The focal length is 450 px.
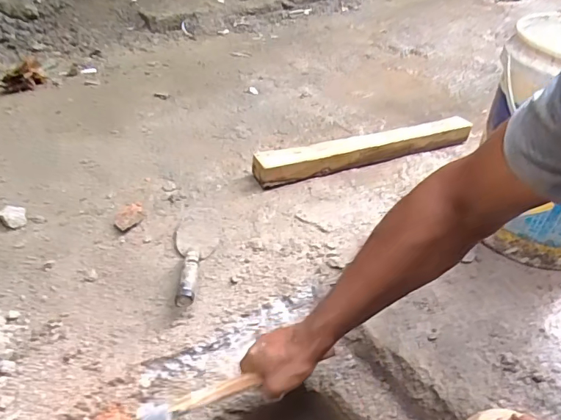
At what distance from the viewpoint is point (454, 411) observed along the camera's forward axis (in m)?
0.605

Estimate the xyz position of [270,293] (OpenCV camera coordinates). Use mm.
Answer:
(-17, 142, 762)

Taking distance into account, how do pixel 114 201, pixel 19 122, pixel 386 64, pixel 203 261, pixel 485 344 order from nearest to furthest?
pixel 485 344, pixel 203 261, pixel 114 201, pixel 19 122, pixel 386 64

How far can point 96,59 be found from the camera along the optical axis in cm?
143.5

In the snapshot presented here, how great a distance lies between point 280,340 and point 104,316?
32.2cm

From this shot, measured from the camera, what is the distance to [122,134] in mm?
1141

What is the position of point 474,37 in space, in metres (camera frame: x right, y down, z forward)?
(0.861, -0.767, 1.983)

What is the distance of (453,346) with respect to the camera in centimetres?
68.0

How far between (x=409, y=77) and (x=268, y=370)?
130.8cm

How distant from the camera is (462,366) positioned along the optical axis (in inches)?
25.76

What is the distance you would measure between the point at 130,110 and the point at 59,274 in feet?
1.927

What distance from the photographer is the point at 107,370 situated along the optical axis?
2.088 feet

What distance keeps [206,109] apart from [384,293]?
3.001 ft

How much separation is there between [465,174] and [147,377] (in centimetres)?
51.8

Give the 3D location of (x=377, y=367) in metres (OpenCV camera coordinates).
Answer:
(0.151, 0.247, 0.700)

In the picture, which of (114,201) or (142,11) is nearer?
(114,201)

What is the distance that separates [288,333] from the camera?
1.835 feet

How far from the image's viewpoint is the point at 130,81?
1358 mm

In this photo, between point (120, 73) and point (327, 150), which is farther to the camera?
point (120, 73)

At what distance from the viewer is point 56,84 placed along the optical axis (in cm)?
131.3

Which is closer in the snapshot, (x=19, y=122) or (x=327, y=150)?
(x=327, y=150)

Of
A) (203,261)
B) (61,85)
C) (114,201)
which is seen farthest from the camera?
(61,85)

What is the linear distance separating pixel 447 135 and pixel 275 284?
0.656 metres
